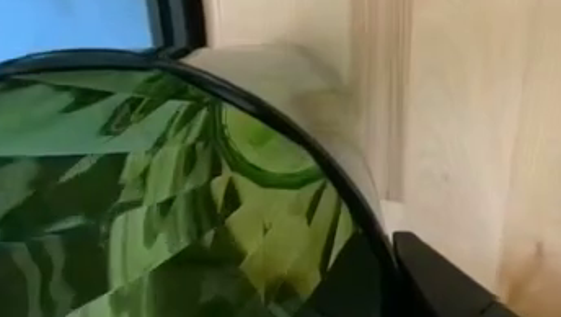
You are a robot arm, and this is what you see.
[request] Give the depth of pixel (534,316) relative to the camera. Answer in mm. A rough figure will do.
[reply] about 226mm
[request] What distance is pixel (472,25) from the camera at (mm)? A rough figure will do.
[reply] about 194mm
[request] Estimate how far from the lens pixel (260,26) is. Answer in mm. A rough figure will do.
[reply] about 232mm
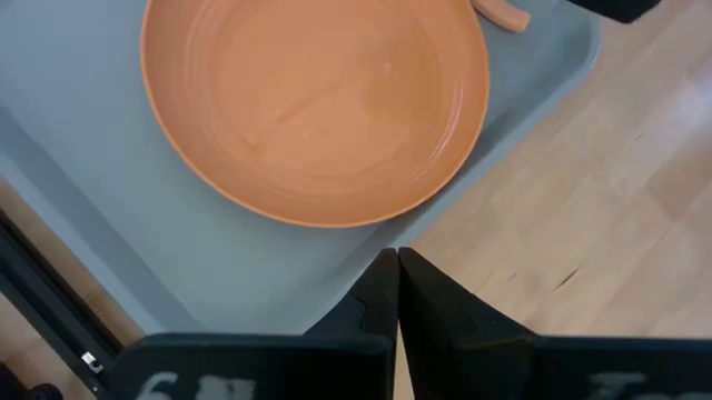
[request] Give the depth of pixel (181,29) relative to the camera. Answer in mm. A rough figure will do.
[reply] about 259mm
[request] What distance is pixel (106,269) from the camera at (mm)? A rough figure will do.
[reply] about 228mm
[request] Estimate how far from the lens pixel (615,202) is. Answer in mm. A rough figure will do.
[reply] about 336mm
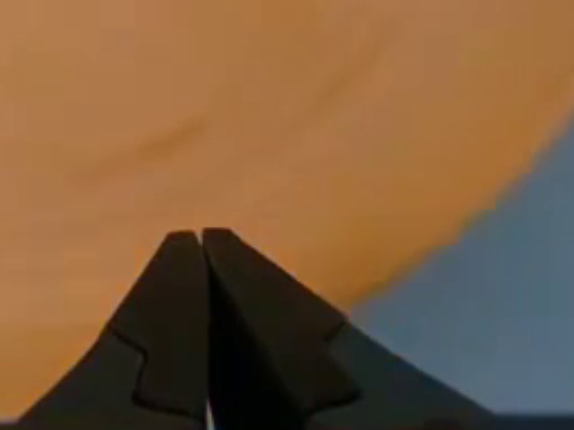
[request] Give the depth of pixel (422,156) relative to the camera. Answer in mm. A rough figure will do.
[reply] about 127mm
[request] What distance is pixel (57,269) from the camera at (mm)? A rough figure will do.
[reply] about 140mm
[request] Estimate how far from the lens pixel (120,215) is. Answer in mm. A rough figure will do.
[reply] about 140mm
